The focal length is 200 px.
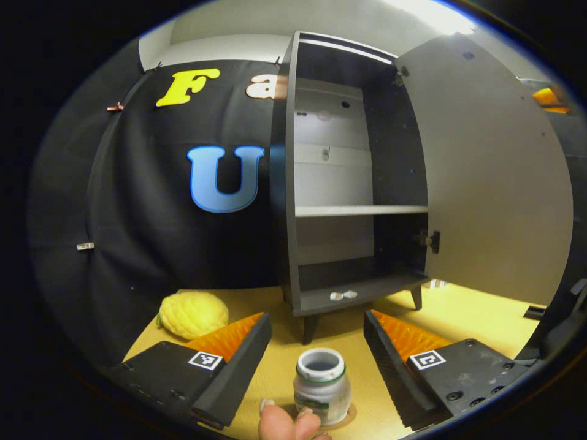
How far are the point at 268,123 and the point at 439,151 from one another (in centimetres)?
69.2

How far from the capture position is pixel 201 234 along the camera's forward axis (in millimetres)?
707

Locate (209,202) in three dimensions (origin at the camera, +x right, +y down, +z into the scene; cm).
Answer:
(-32.7, -7.6, 70.9)

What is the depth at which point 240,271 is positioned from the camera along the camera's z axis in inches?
29.49

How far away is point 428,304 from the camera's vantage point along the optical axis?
1.419 ft

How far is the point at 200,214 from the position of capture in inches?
27.68

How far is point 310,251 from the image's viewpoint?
62.9cm

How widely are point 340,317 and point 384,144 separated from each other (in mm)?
638

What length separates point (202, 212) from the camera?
0.704m

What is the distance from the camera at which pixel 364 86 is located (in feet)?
2.059

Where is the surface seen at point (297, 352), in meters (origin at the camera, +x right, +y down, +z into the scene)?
(-0.003, 0.317, 0.326)

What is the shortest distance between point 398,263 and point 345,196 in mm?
311

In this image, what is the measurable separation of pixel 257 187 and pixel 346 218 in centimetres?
36.9

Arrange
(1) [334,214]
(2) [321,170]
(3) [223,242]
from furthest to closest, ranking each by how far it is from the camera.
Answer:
(3) [223,242] > (2) [321,170] > (1) [334,214]

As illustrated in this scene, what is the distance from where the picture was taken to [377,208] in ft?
1.161

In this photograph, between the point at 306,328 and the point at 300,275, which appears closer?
the point at 306,328

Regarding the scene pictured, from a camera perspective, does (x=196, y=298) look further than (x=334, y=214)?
Yes

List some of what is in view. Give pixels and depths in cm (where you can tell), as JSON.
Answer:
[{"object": "counter", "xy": [465, 309], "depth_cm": 34.3}, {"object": "open cabinet", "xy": [348, 201]}]
